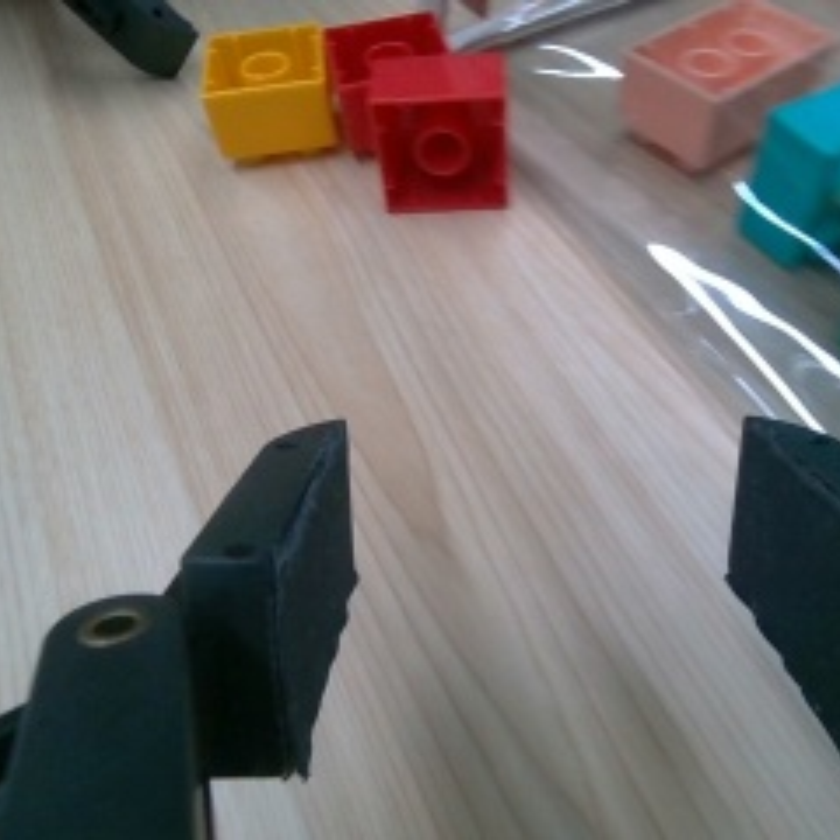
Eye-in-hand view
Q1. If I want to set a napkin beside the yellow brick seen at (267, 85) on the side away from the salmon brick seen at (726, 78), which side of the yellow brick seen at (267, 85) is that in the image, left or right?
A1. Left.

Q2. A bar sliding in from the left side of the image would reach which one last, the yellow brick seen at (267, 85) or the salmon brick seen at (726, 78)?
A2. The salmon brick.

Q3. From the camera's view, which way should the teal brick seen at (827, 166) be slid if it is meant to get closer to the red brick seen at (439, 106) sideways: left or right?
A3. Left.

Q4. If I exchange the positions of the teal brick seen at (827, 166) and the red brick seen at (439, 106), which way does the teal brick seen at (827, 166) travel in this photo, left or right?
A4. Left.

